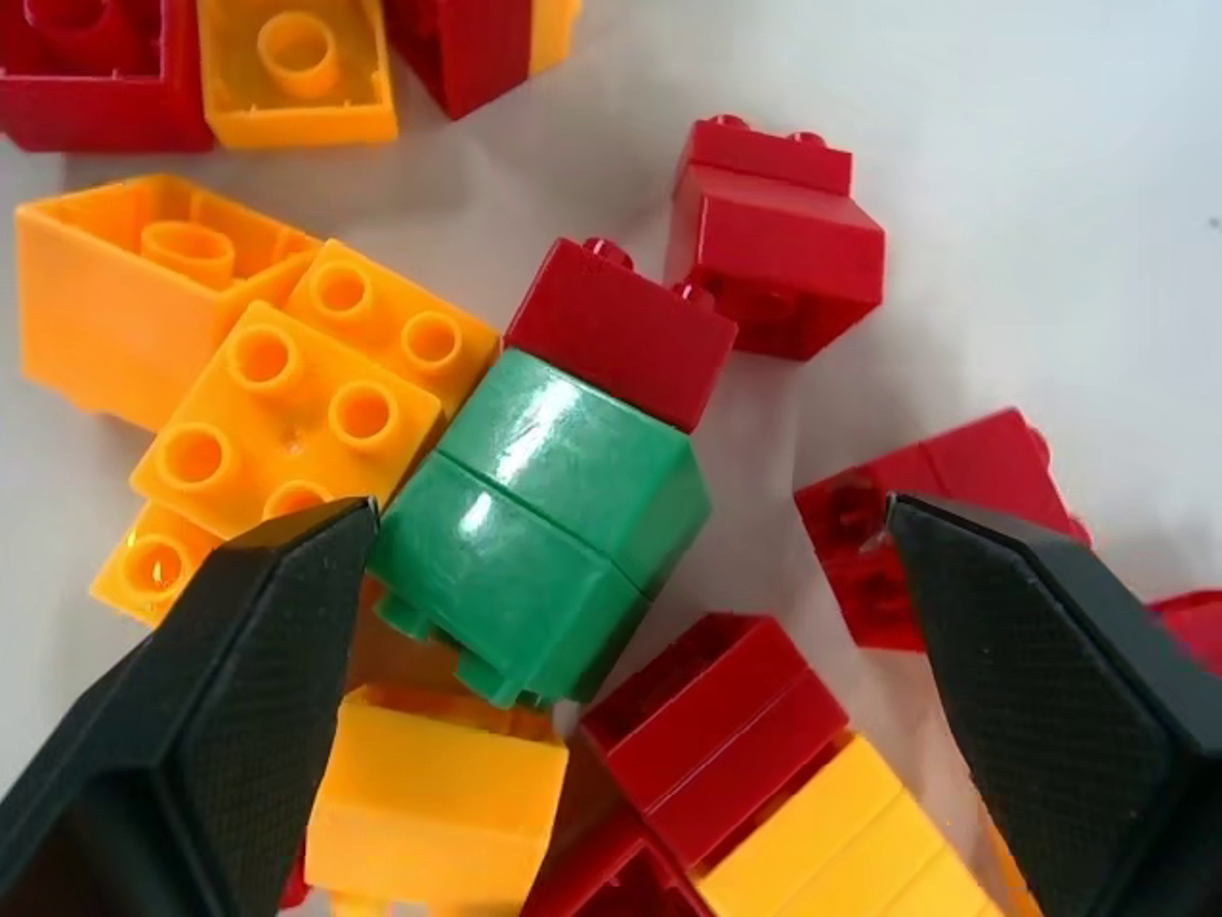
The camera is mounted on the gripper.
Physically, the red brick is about 28 mm in length.
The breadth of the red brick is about 17 mm.
